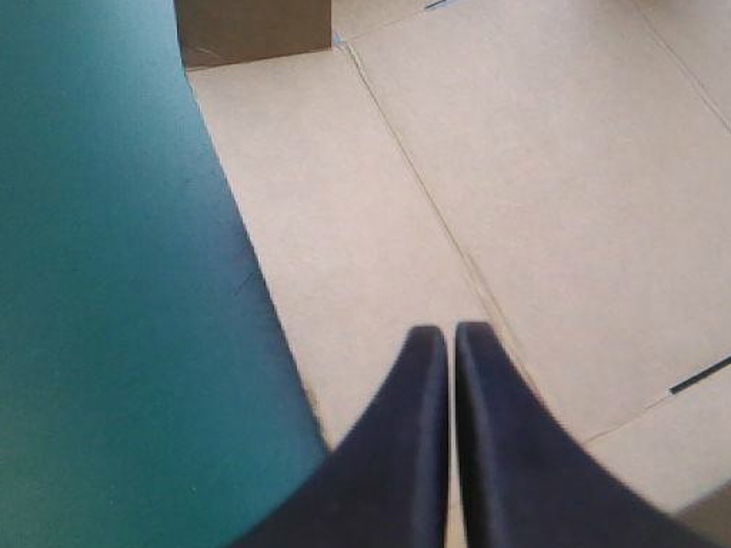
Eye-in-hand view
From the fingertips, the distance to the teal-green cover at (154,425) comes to 27.7 centimeters.
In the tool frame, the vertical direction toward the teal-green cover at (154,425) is down.
